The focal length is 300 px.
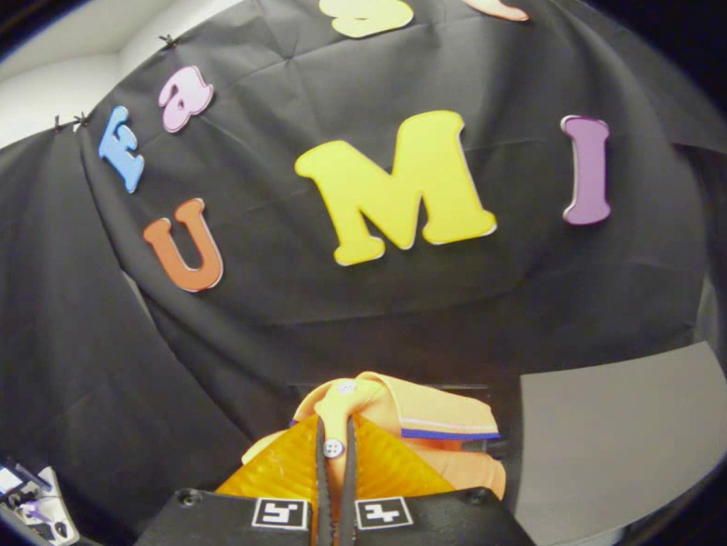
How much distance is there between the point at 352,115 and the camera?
525 mm

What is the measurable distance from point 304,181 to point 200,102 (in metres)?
0.372

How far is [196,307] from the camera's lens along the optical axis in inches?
33.51

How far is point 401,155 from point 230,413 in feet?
4.021

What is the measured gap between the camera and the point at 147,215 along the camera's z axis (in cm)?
72.1

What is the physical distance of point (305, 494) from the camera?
66 millimetres

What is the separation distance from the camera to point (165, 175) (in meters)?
0.651

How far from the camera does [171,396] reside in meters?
0.855

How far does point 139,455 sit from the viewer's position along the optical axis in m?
0.676

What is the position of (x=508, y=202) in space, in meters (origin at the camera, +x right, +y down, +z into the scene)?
(0.305, -0.173, 0.561)

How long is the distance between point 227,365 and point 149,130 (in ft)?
3.081

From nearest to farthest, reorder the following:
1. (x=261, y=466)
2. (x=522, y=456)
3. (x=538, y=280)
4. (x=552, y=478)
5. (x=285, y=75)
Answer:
(x=261, y=466) < (x=552, y=478) < (x=522, y=456) < (x=285, y=75) < (x=538, y=280)

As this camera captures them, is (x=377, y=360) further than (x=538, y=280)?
Yes

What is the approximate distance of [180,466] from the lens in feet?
2.612

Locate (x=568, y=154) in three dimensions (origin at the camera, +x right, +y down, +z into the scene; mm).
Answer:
(439, -299, 471)

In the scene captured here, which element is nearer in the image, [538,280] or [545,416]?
[545,416]

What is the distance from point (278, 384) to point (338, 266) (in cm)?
57.2

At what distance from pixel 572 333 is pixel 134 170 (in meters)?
1.357

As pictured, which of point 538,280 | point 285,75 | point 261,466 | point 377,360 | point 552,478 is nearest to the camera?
point 261,466

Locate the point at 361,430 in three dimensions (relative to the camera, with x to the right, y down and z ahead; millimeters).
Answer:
(0, 78, 114)

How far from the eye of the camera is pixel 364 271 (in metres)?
0.704

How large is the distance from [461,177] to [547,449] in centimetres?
55.3

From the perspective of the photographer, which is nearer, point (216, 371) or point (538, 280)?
point (538, 280)
